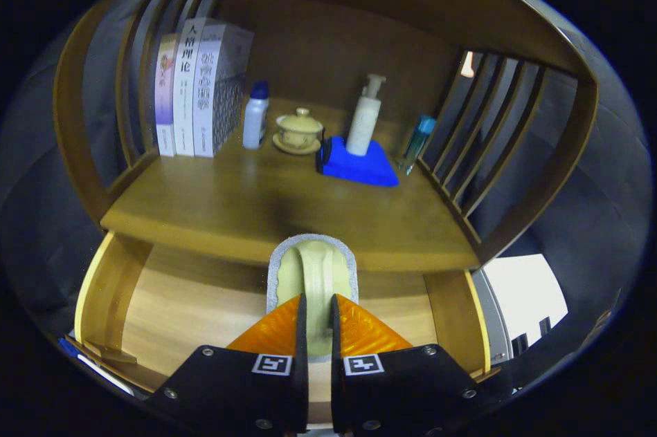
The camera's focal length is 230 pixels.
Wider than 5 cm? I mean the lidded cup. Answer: Yes.
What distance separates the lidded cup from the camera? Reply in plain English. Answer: I'd estimate 34.3 cm.
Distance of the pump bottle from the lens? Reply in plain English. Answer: It's 36.5 cm away.
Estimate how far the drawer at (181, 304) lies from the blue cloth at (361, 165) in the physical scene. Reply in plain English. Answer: Somewhere around 37.3 cm.
